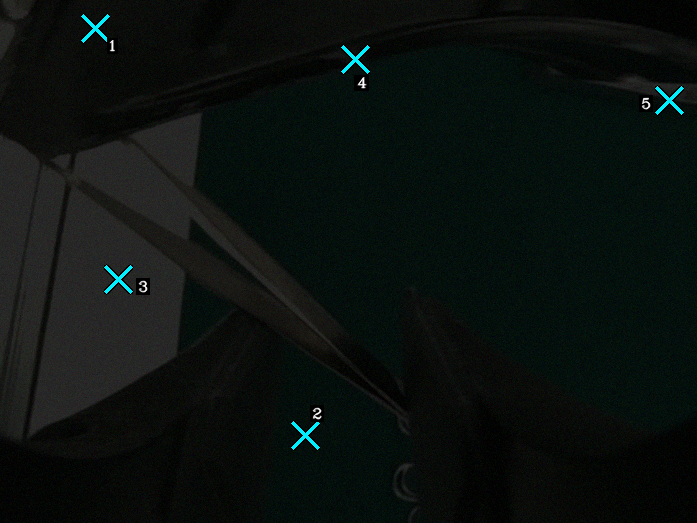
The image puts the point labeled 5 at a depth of 0.57 m.
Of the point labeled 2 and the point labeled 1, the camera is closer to the point labeled 1.
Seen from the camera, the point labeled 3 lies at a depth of 0.43 m.
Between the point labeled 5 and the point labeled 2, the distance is 0.43 m.
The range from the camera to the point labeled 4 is 0.11 m.
